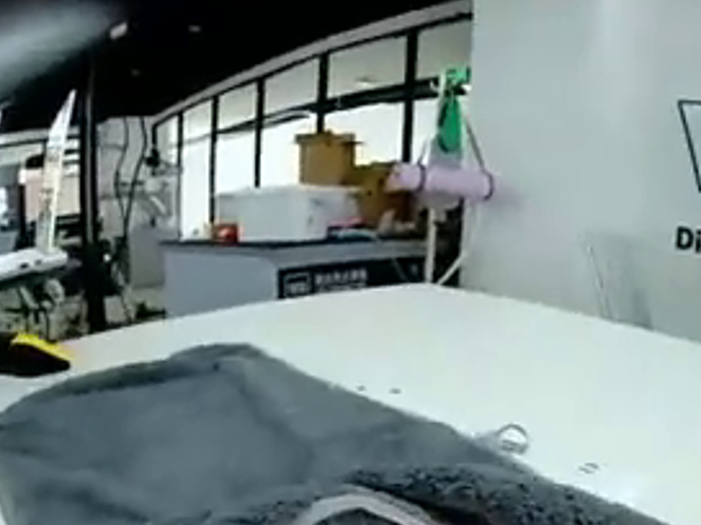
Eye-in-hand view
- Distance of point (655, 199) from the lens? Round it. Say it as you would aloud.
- Seven feet
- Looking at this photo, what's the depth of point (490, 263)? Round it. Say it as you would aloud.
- Nine feet
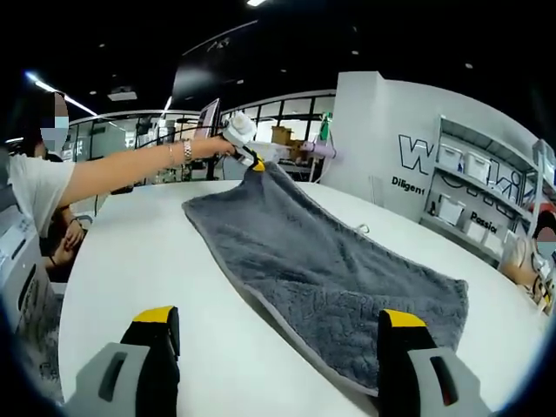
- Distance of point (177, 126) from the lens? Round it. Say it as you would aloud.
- Fourteen feet
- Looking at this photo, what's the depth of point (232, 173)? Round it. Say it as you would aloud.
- Nine feet
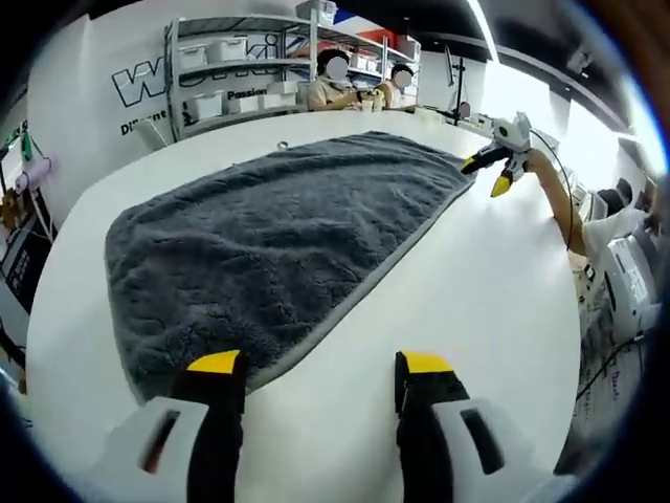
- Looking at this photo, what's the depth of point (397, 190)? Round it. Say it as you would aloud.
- One foot
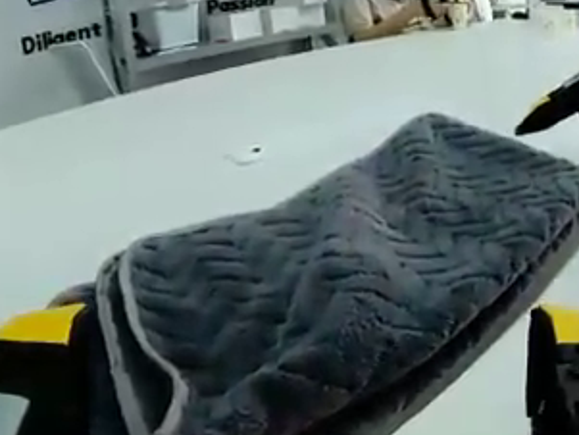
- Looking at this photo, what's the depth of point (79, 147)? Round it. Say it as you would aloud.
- Two feet
